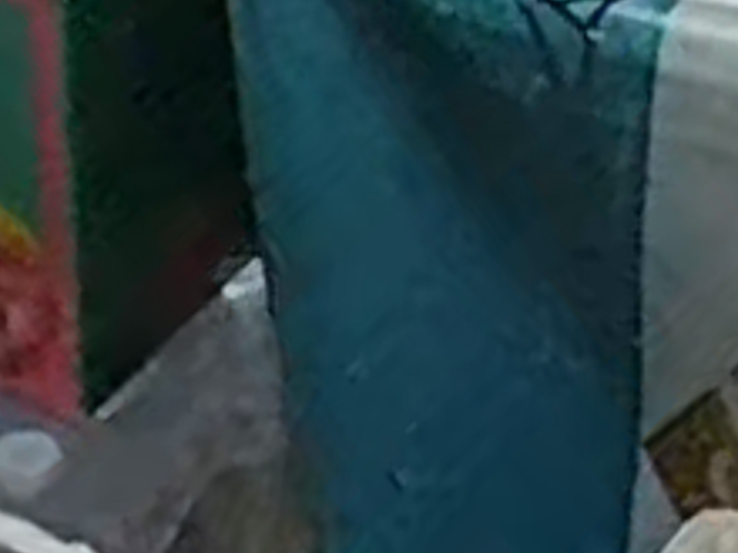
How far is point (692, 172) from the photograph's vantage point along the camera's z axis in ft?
2.523

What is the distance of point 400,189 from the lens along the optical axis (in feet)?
2.775

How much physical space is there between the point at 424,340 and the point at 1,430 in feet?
0.792

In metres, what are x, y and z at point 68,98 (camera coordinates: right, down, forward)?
(-0.131, -0.078, 0.936)

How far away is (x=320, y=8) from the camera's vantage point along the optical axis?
79.8 centimetres

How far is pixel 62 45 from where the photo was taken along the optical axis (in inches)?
35.77

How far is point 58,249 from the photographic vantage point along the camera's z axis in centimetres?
98.9

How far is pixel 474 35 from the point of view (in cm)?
77.1

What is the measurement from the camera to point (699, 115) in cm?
74.7

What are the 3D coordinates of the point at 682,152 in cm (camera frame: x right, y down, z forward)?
(11.5, -4.5, 76.5)

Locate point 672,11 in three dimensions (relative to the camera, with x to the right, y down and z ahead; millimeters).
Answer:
(109, -95, 750)

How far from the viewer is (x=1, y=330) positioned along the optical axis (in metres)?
1.021

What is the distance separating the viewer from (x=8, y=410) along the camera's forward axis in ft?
3.356
